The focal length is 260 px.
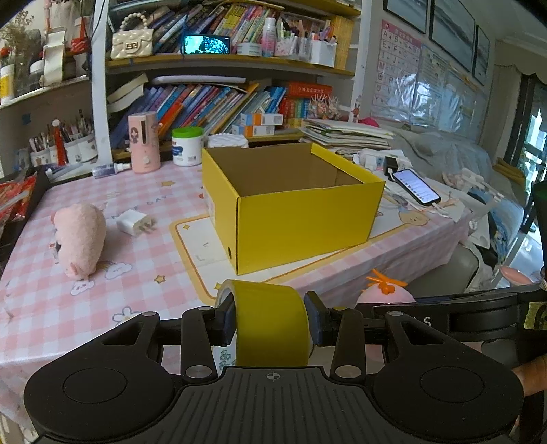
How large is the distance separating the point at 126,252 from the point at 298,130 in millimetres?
862

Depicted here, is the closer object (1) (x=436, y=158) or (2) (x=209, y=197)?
(2) (x=209, y=197)

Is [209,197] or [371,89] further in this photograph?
[371,89]

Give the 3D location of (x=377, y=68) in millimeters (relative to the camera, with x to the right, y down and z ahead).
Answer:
(639, -1042, 1243)

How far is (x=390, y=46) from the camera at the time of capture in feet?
3.90

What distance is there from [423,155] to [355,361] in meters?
1.78

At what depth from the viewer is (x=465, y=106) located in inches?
78.24

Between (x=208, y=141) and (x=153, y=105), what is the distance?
0.775ft

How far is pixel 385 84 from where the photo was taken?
1341 mm

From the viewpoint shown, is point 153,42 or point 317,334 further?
point 153,42

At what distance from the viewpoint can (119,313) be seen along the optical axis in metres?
0.27

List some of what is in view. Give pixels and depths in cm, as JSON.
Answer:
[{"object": "white charger plug", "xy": [133, 222], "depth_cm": 38.8}, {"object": "pink plush pig", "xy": [80, 236], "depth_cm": 27.0}]

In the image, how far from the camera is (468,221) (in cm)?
67.2

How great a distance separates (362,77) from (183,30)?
73.5 centimetres

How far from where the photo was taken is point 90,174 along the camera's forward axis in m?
0.66

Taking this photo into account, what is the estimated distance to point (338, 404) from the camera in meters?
0.05

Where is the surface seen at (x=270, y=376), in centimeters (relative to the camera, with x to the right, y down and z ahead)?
(-0.1, 3.6, 5.8)

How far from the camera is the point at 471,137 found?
2395 millimetres
